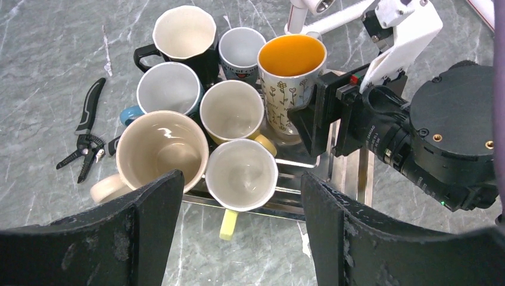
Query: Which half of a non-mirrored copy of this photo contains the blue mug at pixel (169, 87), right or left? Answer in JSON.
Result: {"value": "left"}
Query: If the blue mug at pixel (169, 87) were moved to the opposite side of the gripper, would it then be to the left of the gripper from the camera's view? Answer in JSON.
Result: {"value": "no"}
